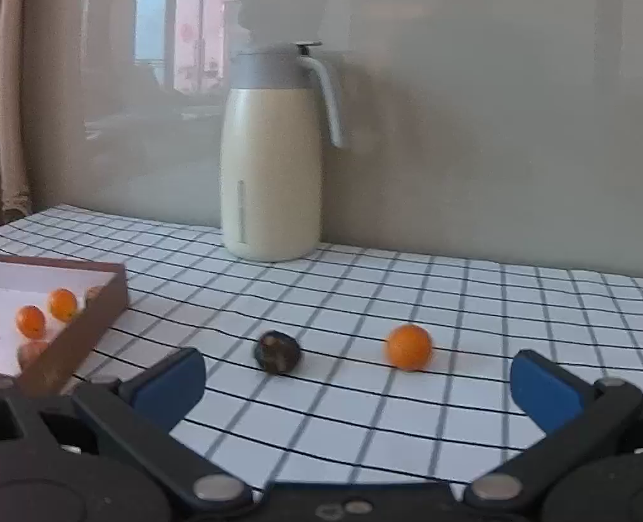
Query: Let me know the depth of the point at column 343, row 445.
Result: ~303 mm
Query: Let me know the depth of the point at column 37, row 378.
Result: ~299 mm
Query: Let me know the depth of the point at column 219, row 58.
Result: ~648 mm
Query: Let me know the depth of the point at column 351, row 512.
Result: ~55 mm
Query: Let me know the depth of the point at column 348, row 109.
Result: ~612 mm
